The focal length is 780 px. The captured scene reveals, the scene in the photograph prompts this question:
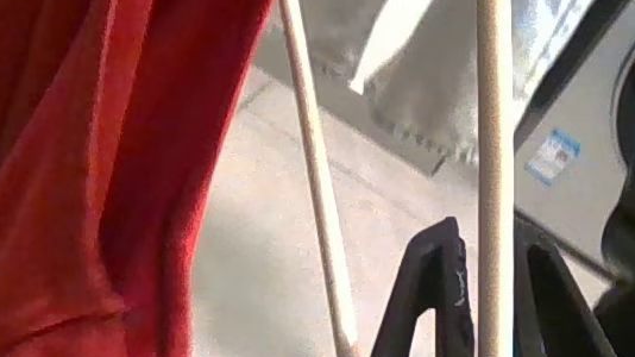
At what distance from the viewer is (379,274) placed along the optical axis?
4.096 feet

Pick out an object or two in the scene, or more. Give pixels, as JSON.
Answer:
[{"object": "hanger", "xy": [492, 75]}]

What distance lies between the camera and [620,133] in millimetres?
1456

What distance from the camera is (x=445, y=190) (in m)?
1.554

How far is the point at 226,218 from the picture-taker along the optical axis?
1.235 metres

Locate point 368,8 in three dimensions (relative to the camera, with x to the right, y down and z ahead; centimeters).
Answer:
(5.6, -17.3, 82.2)

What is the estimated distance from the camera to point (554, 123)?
150.7 centimetres

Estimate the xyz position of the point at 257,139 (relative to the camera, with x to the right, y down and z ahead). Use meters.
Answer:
(-0.103, -0.065, 1.430)

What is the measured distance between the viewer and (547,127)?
151.7 centimetres

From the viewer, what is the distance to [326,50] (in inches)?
33.49

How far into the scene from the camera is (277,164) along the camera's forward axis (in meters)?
1.397
